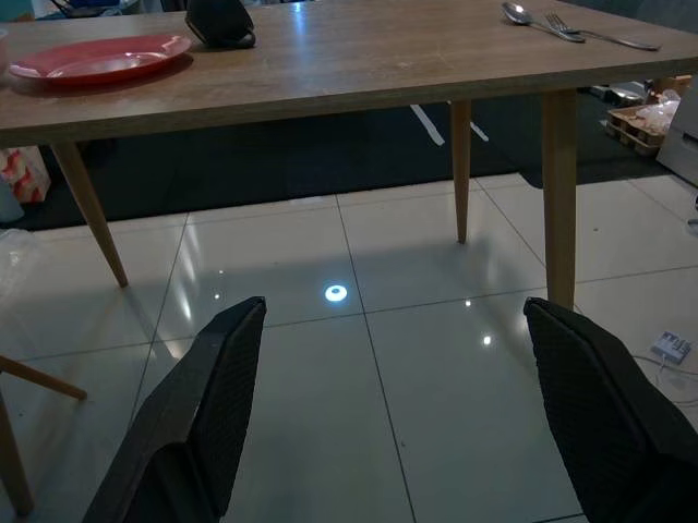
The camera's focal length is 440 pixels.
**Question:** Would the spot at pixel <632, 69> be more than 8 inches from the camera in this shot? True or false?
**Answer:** true

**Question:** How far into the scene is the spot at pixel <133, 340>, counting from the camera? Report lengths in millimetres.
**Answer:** The spot at pixel <133, 340> sits about 1148 millimetres away.

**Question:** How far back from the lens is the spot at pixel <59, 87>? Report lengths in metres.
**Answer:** Its depth is about 0.516 metres.

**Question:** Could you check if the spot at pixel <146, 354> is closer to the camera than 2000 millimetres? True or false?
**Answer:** true

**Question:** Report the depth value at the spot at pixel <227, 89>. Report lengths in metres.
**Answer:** Its depth is about 0.478 metres.

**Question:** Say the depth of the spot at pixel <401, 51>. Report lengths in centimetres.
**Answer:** Around 57.4 centimetres.

